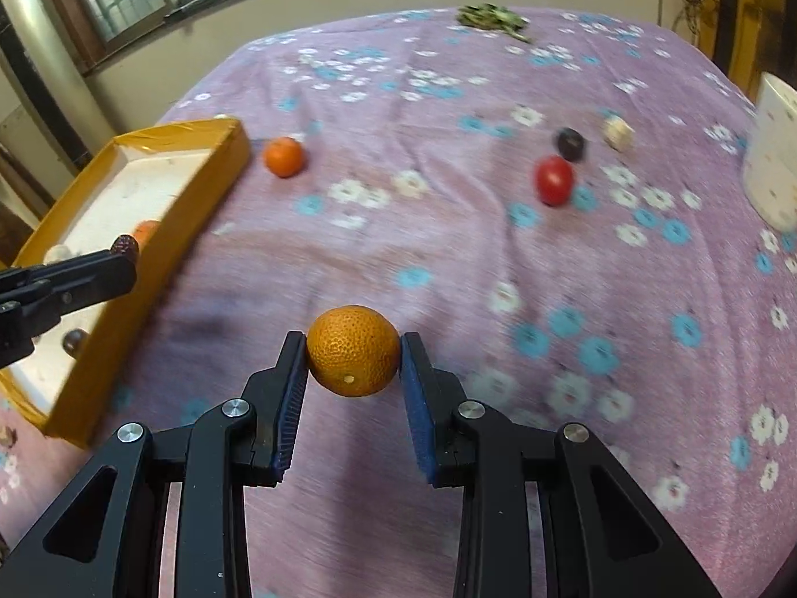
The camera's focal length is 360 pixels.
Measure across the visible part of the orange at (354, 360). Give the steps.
Physical span ≈ 3.0 cm
Opposite edges: (350, 305), (357, 396)
Span in the image = √((357 - 350)² + (396 - 305)²) = 91 px
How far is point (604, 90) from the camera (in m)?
0.272
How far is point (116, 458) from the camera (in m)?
0.052
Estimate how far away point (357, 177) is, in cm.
26.0
